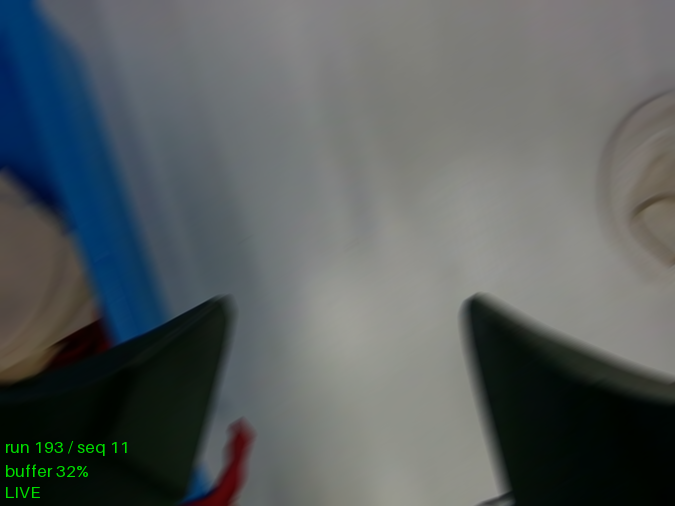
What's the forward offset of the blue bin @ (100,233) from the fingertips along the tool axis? 57 mm.
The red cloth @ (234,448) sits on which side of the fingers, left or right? Left.
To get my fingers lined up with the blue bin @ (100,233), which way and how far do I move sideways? Left by 123 mm.
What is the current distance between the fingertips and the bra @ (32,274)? 242 mm.
